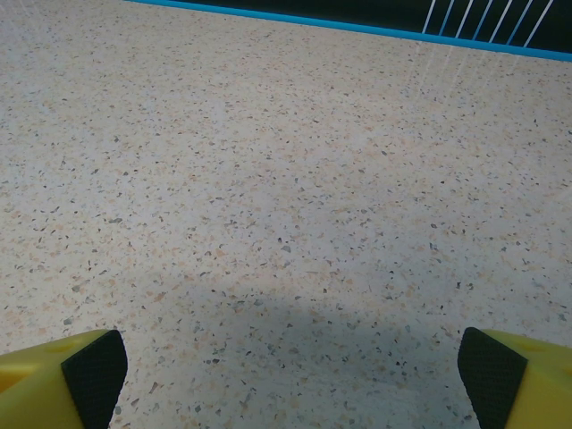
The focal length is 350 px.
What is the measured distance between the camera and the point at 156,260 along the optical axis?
18.8 centimetres

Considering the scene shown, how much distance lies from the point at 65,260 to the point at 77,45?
24.2 cm

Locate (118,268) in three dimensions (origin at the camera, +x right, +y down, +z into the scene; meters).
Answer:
(-0.089, 0.027, 0.184)

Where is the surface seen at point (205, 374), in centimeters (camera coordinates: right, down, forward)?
(-3.6, 6.9, 15.4)

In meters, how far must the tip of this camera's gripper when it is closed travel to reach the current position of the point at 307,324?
0.079

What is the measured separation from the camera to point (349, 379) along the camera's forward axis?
155mm

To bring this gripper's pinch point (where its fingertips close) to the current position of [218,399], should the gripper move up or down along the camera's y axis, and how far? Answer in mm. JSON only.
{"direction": "down", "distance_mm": 43}

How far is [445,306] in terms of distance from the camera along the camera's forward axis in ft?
0.588

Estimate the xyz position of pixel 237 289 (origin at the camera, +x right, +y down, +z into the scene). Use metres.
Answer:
(-0.026, 0.036, 0.180)

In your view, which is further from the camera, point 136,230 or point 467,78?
point 467,78

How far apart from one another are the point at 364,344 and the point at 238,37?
0.309m

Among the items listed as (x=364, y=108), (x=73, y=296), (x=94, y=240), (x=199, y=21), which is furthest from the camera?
(x=199, y=21)

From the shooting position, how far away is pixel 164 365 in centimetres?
15.6

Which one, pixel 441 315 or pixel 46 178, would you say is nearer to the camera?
pixel 441 315

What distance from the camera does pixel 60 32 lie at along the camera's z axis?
336 mm

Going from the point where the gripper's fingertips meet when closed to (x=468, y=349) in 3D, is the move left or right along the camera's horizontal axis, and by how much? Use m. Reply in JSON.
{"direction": "right", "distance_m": 0.045}

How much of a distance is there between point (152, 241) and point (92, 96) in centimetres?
15.7

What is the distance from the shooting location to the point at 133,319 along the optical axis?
0.168 m

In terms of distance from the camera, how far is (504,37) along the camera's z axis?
35.3cm

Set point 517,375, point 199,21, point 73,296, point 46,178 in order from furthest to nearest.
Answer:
point 199,21, point 46,178, point 73,296, point 517,375

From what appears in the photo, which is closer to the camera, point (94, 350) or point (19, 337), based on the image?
point (94, 350)

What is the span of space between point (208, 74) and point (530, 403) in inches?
12.04

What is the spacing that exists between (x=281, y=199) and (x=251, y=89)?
12.2 cm

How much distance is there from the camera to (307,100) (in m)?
0.283

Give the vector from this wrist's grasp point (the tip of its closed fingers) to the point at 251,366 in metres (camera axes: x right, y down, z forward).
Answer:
(-0.017, 0.032, 0.064)

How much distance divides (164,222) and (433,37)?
33.5cm

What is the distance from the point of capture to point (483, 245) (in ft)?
0.669
